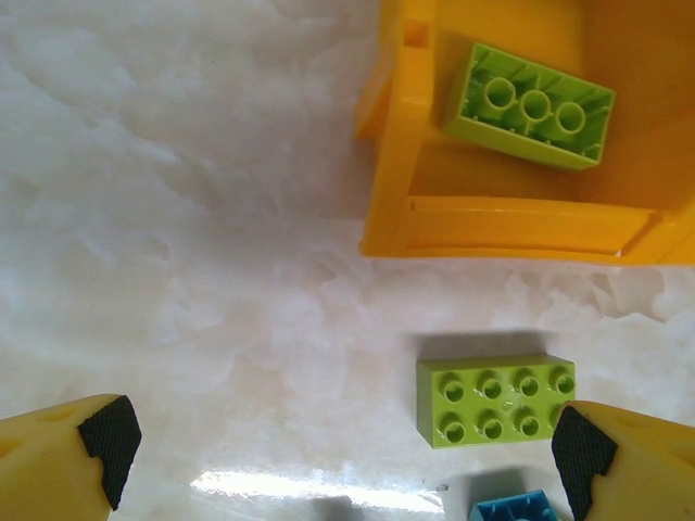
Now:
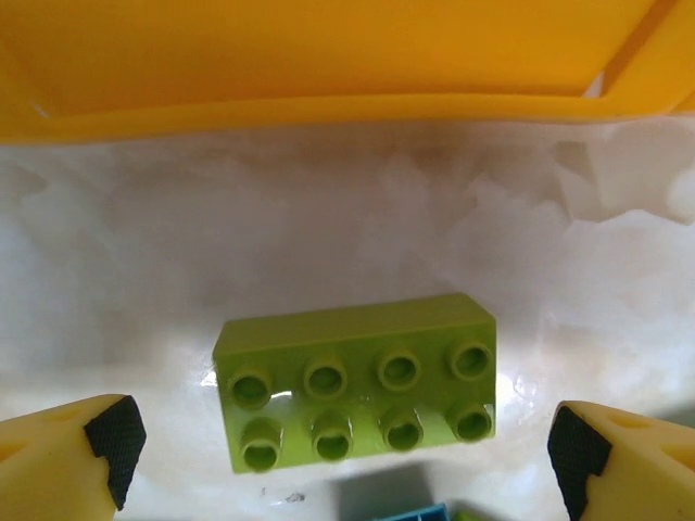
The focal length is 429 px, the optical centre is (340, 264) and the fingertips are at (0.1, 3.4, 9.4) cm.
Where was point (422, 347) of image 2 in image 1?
[540, 375]
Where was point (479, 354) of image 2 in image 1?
[568, 382]
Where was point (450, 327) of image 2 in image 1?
[553, 365]
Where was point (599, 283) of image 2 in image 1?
[620, 354]
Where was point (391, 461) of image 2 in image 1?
[503, 464]
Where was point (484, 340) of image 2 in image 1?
[571, 374]
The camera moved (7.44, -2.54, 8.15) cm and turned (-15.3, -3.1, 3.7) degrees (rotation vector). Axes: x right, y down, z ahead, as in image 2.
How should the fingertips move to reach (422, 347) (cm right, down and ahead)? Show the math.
Same point in image 1: (540, 375)
Lens distortion: small
Corrected for the turn = (540, 375) rotated by (15.3, 3.1, -3.7) degrees = (566, 246)
Disparity in x = 566 − 422 = 144 px
Pixels from centre = 566 − 340 = 226 px
Depth = (focal length × move right − pixels from centre × move ahead) ÷ disparity = (429 × 7.44 − 226 × 8.15) ÷ 144 = (3191.76 − 1841.9) ÷ 144 = 1349.86 ÷ 144 = 9.4 cm
Right of the camera = (x − centre x) × depth ÷ focal length = (422 − 340) × 9.4 ÷ 429 = 1.8 cm
Down from the camera = (y − centre y) × depth ÷ focal length = (347 − 264) × 9.4 ÷ 429 = 1.8 cm
From the fingertips = (right, down, depth) − fingertips = (1.8, 1.8, 9.4) − (0.1, 3.4, 9.4) = (1.7, -1.6, 0.0) cm
Is that point where the fingertips would close? maybe
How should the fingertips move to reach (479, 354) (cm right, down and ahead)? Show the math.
Same point in image 1: (568, 382)
Lens distortion: small
Corrected for the turn = (568, 382) rotated by (15.3, 3.1, -3.7) degrees = (594, 251)
Disparity in x = 594 − 479 = 115 px
Pixels from centre = 594 − 340 = 254 px
Depth = (focal length × move right − pixels from centre × move ahead) ÷ disparity = (429 × 7.44 − 254 × 8.15) ÷ 115 = (3191.76 − 2070.1) ÷ 115 = 1121.66 ÷ 115 = 9.8 cm
Right of the camera = (x − centre x) × depth ÷ focal length = (479 − 340) × 9.8 ÷ 429 = 3.2 cm
Down from the camera = (y − centre y) × depth ÷ focal length = (354 − 264) × 9.8 ÷ 429 = 2.1 cm
From the fingertips = (right, down, depth) − fingertips = (3.2, 2.1, 9.8) − (0.1, 3.4, 9.4) = (3.1, -1.3, 0.4) cm
Is that point where the fingertips would close? maybe
